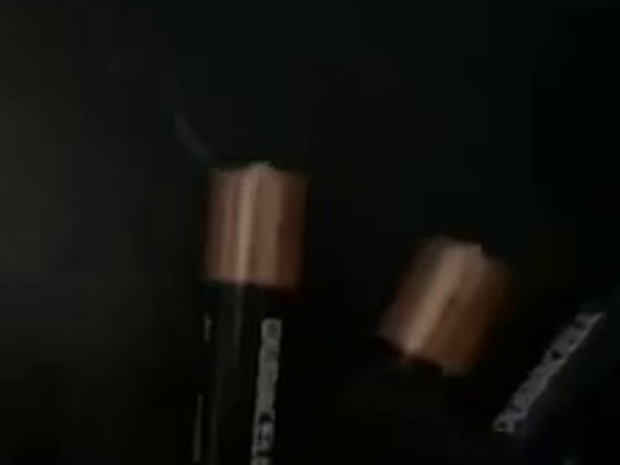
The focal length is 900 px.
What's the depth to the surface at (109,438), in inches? 5.5 in
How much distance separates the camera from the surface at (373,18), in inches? 5.8 in
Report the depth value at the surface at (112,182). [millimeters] 143 mm
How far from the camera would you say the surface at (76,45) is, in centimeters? 14.4 cm
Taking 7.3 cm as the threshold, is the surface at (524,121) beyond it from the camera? Yes
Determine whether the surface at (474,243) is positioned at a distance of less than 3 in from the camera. No
